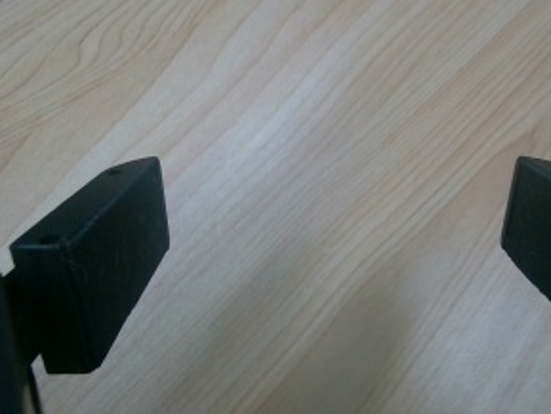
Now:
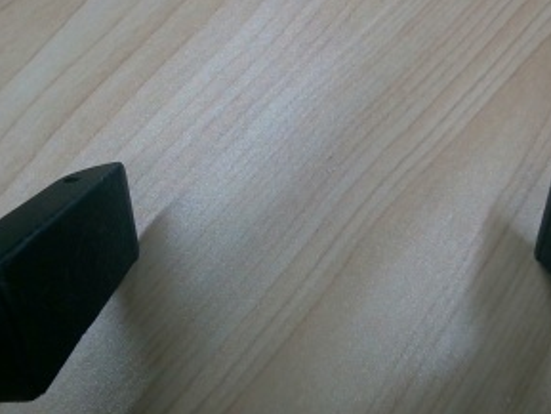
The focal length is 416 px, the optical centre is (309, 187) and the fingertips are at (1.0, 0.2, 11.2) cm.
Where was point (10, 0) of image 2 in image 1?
[82, 92]
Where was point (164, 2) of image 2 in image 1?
[203, 102]
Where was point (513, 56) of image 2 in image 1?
[470, 167]
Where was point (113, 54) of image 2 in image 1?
[161, 143]
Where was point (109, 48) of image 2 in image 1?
[158, 138]
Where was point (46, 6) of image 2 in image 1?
[110, 99]
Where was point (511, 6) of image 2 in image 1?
[472, 126]
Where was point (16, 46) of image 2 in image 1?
[85, 131]
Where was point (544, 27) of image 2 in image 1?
[495, 145]
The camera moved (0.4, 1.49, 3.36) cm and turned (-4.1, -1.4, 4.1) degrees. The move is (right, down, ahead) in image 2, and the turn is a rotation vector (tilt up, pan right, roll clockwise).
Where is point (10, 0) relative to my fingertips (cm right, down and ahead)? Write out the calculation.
Same point in image 1: (82, 92)
Lens distortion: small
Corrected for the turn = (82, 92) rotated by (4.1, 1.4, -4.1) degrees = (84, 78)
Parallax in y = 78 − 0 = 78 px
Pixels from centre = 78 − 187 = -109 px
Depth = (focal length × move down − pixels from centre × move ahead) / parallax = (416 × 1.49 − (-109) × 3.36) / 78 = (619.84 − (-366.24)) / 78 = 986.08 / 78 = 12.6 cm
Right of the camera = (x − centre x) × depth / focal length = (10 − 309) × 12.6 / 416 = -9.1 cm
Down from the camera = (y − centre y) × depth / focal length = (0 − 187) × 12.6 / 416 = -5.7 cm
Offset = (right, down, depth) − fingertips = (-9.1, -5.7, 12.6) − (1.0, 0.2, 11.2) = (-10.1, -5.9, 1.4) cm
Between the fingers? no
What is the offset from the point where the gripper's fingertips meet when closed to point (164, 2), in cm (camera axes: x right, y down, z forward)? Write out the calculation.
Same point in image 1: (203, 102)
Lens distortion: small
Corrected for the turn = (203, 102) rotated by (4.1, 1.4, -4.1) degrees = (205, 79)
Parallax in y = 79 − 2 = 77 px
Pixels from centre = 79 − 187 = -108 px
Depth = (focal length × move down − pixels from centre × move ahead) / parallax = (416 × 1.49 − (-108) × 3.36) / 77 = (619.84 − (-362.88)) / 77 = 982.72 / 77 = 12.8 cm
Right of the camera = (x − centre x) × depth / focal length = (164 − 309) × 12.8 / 416 = -4.5 cm
Down from the camera = (y − centre y) × depth / focal length = (2 − 187) × 12.8 / 416 = -5.7 cm
Offset = (right, down, depth) − fingertips = (-4.5, -5.7, 12.8) − (1.0, 0.2, 11.2) = (-5.5, -5.9, 1.6) cm
Between the fingers? no
